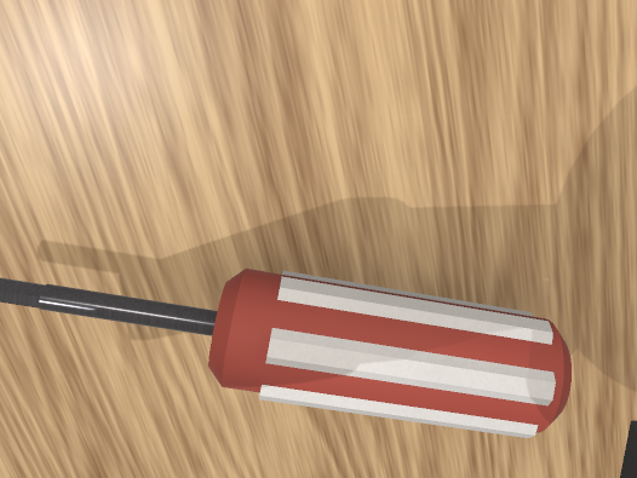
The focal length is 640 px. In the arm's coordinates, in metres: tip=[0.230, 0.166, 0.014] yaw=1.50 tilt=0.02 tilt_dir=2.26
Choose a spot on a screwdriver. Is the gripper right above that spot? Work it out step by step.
Screwdriver: at (355, 347)
Spot straight below the gripper: (303, 388)
Offset right in the image ≈ 0.009 m
Offset up in the image ≈ 0.009 m
Image right, in the arm's axes = (cos(yaw), sin(yaw)) = (cos(1.50), sin(1.50)) = (0.071, 0.997)
Image up, in the arm's axes = (-sin(yaw), cos(yaw)) = (-0.997, 0.071)
Move = offset right × image right + offset up × image up = 0.009 × (0.071, 0.997) + 0.009 × (-0.997, 0.071) = (-0.008, 0.010) m
New position = tip + move = (0.230, 0.166) + (-0.008, 0.010) = (0.222, 0.176) m
Length of the move = √((-0.008)² + 0.010²) = 0.013 m
Lined up (within 0.02 m)? 0.013 < 0.02, so yes
